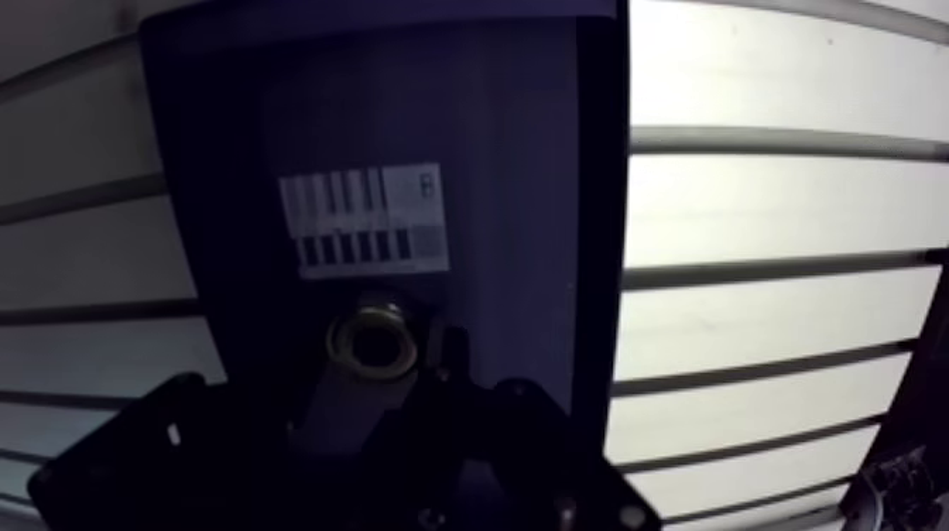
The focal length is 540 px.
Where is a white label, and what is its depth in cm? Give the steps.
Location: (363, 215)
Edge pixels: (288, 229), (443, 216)
Apparent span = sqrt((443 - 288)^2 + (229 - 216)^2) = 156 px
True span ≈ 5.0 cm
Distance from the camera = focal length * true span / apparent span = 540 * 5.0 / 156 = 17.3 cm
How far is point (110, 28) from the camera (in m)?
0.137
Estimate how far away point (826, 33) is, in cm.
14.0
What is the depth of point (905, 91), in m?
0.147
